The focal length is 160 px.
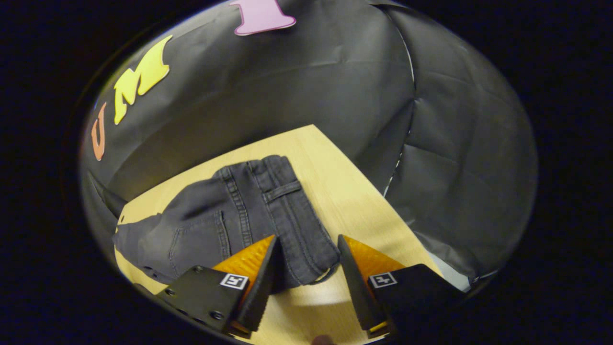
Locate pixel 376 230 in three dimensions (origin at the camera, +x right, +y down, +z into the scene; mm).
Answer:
(66, 59, 129)

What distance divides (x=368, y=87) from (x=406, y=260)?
46.6 centimetres

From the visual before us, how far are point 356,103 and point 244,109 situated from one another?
12.31 inches

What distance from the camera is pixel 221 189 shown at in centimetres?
16.5

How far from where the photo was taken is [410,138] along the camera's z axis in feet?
1.599

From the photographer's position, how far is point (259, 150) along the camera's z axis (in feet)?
1.105

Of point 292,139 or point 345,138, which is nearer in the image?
point 292,139

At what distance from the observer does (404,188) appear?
2.006ft

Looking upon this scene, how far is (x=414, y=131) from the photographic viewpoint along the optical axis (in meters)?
0.455

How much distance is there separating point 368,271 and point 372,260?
0.046 feet

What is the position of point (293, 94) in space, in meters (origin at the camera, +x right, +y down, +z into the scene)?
(-0.036, -0.245, 0.352)

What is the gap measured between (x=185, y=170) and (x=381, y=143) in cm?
69.1

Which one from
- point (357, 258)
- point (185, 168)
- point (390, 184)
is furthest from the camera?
point (390, 184)

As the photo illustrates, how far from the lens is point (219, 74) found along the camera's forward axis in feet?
0.810

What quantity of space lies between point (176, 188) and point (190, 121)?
209mm

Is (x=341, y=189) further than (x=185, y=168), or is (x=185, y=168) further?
(x=185, y=168)

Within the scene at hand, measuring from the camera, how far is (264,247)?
108 mm

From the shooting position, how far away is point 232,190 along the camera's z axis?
168 mm

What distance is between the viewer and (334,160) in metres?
0.240

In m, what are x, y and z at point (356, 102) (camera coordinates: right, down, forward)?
(0.141, -0.245, 0.383)

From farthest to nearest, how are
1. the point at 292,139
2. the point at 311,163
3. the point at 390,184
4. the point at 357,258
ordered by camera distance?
the point at 390,184, the point at 292,139, the point at 311,163, the point at 357,258

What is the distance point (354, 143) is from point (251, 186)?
0.383m
